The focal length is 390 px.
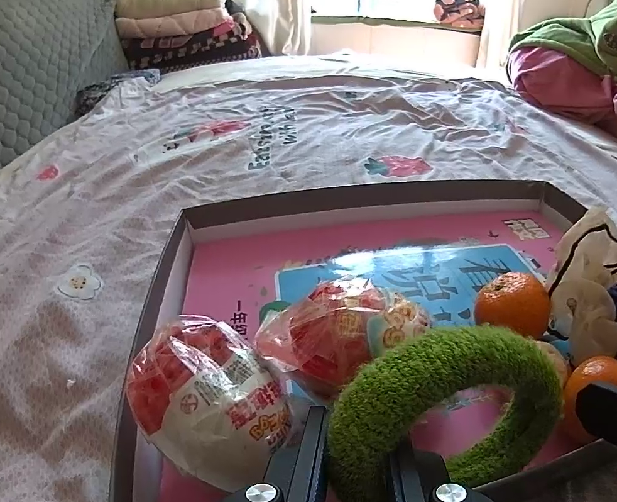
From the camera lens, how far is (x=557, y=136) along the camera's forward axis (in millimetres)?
520

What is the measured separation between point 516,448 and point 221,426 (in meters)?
0.098

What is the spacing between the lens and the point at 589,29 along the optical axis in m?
0.670

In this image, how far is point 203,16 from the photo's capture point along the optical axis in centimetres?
149.8

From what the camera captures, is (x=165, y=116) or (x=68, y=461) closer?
(x=68, y=461)

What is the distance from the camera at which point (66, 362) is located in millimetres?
186

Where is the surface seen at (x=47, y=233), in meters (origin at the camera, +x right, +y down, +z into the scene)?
(-0.246, -0.028, 0.307)

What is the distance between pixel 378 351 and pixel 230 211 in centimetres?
18.8

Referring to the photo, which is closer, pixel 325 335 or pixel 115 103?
pixel 325 335

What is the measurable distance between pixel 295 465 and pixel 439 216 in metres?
0.250

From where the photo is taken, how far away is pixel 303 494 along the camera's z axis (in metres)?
0.073

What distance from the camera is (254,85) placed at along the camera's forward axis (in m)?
0.785

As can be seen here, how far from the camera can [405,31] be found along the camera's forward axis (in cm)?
249.2

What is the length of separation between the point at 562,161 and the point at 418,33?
2611 mm

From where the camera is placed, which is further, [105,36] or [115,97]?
[105,36]

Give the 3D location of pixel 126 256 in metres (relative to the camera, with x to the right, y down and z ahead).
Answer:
(-0.136, 0.000, 0.269)

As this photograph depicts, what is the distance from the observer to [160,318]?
0.193m

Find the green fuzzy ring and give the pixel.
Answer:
[448,390]
